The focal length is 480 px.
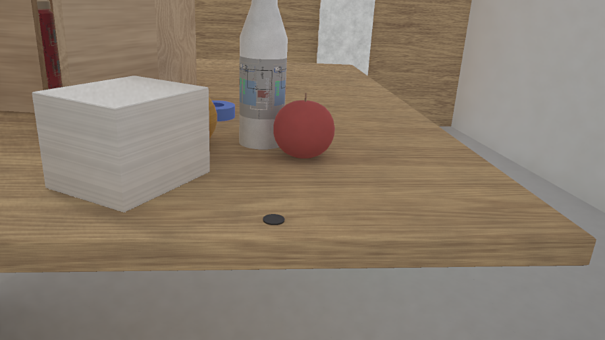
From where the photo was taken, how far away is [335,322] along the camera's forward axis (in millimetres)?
1613

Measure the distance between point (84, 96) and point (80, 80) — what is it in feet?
0.538

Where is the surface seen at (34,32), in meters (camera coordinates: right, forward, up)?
(-0.382, 0.682, 0.196)

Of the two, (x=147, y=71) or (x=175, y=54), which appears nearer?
(x=147, y=71)

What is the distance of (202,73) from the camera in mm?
1147

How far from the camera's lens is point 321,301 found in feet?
5.639

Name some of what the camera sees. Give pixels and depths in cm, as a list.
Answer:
- coin (273, 219): 42.7 cm
- box (122, 139): 40.9 cm

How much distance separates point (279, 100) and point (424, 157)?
7.94 inches

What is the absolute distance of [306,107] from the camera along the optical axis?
22.22 inches

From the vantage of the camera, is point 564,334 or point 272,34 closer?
point 272,34

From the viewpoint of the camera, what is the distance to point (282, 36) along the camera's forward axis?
0.587 m

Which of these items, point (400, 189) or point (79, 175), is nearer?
point (79, 175)

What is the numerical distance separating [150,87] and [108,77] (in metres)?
0.165

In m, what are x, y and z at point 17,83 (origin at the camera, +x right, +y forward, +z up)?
(-0.422, 0.709, 0.127)

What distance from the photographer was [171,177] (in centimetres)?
47.7

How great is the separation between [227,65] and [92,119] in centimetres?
92.3

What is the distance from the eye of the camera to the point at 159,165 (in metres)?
0.458

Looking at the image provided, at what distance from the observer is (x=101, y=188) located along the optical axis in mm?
432
